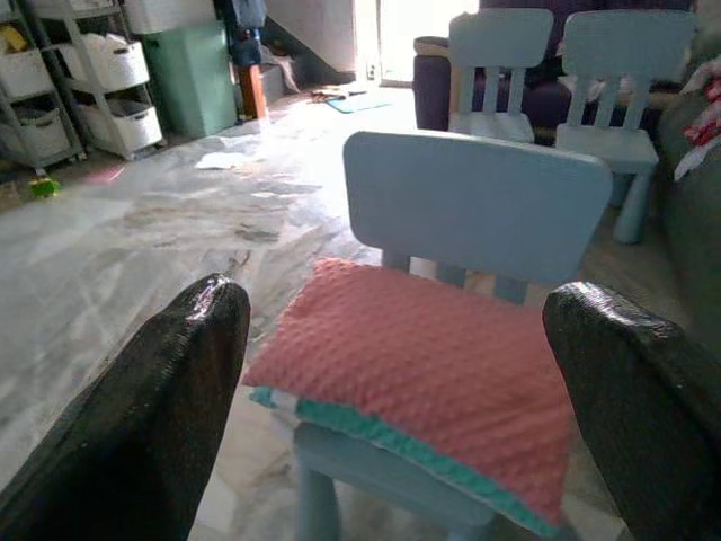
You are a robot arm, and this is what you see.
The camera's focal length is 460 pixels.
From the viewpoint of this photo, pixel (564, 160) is 57.3 cm away.
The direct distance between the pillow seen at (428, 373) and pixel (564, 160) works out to 31.5 cm.
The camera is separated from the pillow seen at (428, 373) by 54.5 cm.
